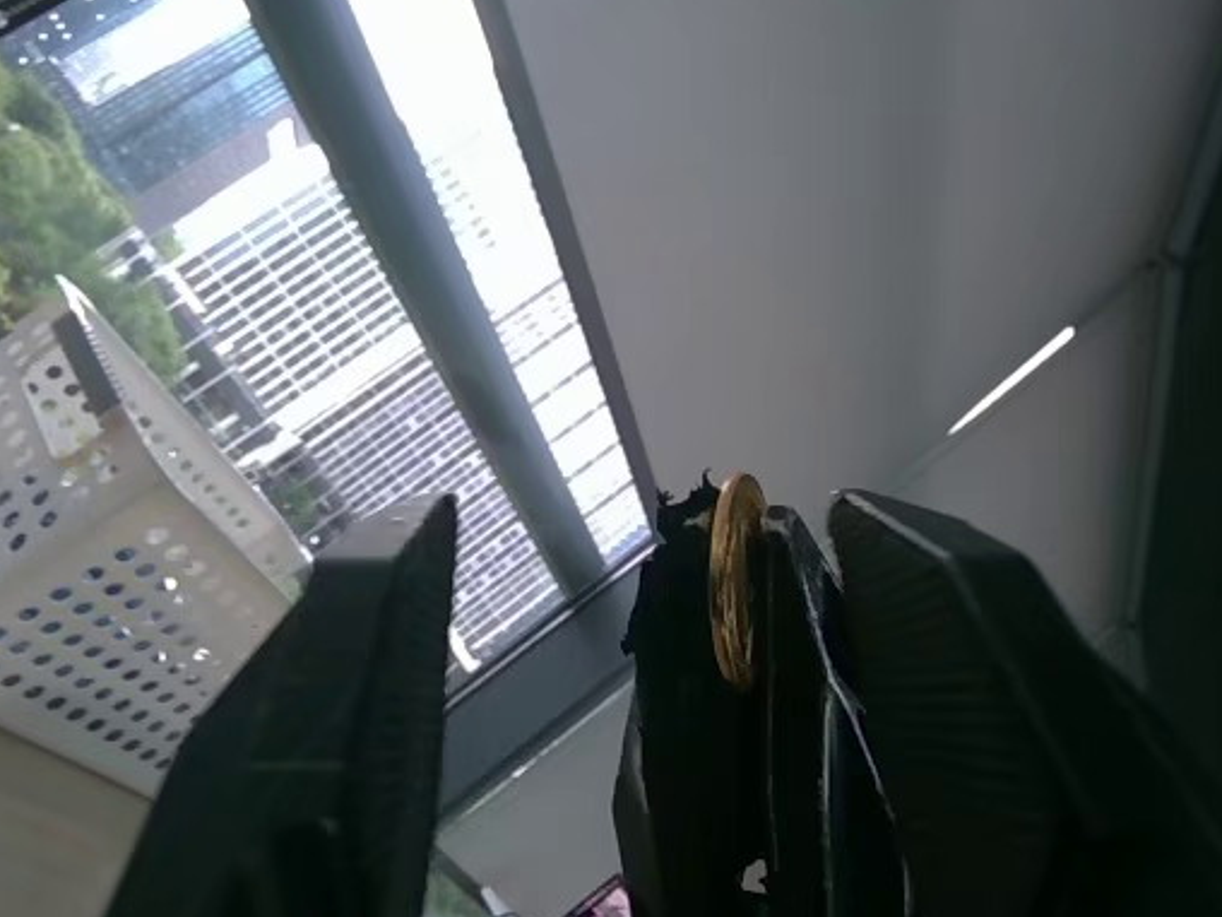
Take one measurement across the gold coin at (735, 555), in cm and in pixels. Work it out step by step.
Physical span ≈ 2.2 cm
Edges: (728, 679), (741, 474)
Span in the image = √((741 - 728)² + (679 - 474)²) = 205 px
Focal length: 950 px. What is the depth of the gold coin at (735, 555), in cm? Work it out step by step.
Distance from the camera = focal length × physical span / span in the image = 950 × 2.2 / 205 = 10.2 cm
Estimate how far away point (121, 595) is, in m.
0.486
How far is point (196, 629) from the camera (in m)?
0.529
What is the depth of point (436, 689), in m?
0.085
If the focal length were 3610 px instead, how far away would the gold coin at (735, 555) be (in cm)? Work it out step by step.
Distance from the camera = focal length × physical span / span in the image = 3610 × 2.2 / 205 = 38.7 cm
